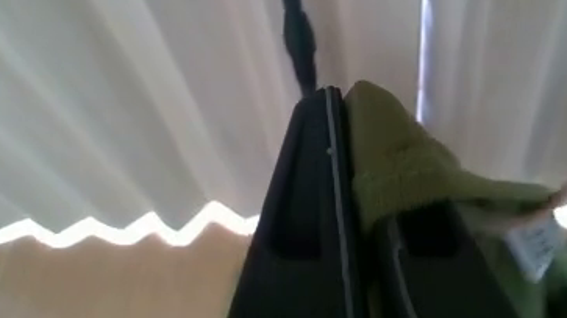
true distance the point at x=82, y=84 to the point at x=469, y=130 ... 75.7 cm
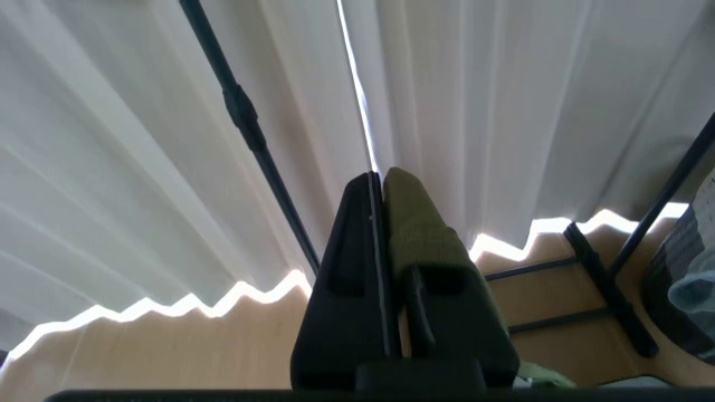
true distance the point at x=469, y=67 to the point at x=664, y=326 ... 87.2 cm
